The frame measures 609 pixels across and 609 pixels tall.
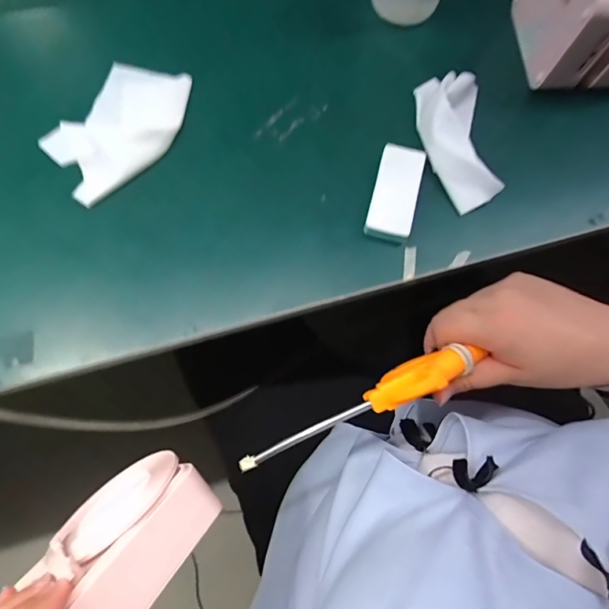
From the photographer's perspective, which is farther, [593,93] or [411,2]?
[411,2]

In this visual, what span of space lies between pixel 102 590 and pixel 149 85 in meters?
0.426

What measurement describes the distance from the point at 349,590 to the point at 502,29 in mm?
550

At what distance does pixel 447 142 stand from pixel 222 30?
0.442m

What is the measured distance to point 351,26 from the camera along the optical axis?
0.456 metres

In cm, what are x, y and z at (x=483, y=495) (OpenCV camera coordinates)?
(11.6, 12.3, 25.8)

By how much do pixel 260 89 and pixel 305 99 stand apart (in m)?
0.091

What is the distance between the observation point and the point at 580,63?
0.368 meters

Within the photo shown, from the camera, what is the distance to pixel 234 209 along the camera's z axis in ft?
1.384

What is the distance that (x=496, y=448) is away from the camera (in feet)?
0.998

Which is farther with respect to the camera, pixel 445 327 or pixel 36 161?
pixel 36 161

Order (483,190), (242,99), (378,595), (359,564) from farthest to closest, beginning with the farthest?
(242,99) > (483,190) > (359,564) > (378,595)

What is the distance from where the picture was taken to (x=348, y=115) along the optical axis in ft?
1.854

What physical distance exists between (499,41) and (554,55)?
0.097m

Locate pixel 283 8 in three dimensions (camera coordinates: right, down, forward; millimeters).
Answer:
(-26, -378, 512)

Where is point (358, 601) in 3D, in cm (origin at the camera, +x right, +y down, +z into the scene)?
(3.2, 17.6, 23.7)

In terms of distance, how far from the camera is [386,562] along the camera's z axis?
0.248 m

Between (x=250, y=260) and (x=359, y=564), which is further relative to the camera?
(x=250, y=260)

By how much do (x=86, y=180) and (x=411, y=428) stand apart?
0.370 metres

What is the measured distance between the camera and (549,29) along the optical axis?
34.9 cm

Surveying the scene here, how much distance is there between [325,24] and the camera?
48.1cm

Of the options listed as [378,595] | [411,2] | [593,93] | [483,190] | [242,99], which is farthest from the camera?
[242,99]

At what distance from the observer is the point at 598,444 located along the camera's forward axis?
26.5cm
